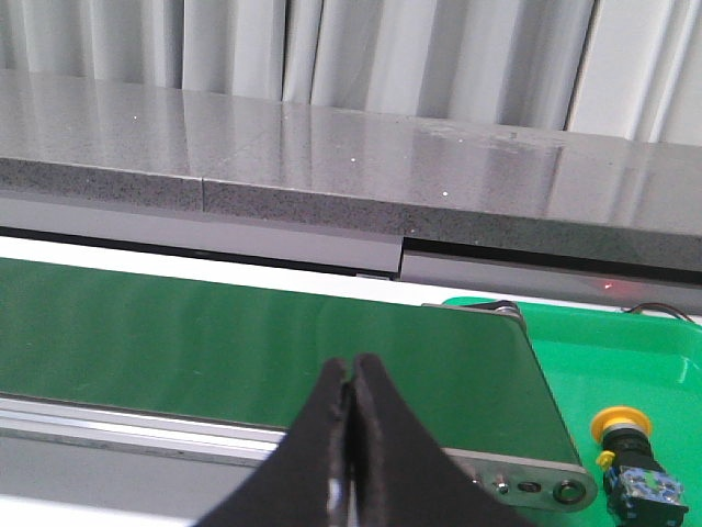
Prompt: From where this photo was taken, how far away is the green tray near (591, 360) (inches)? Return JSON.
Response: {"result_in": 19.4}

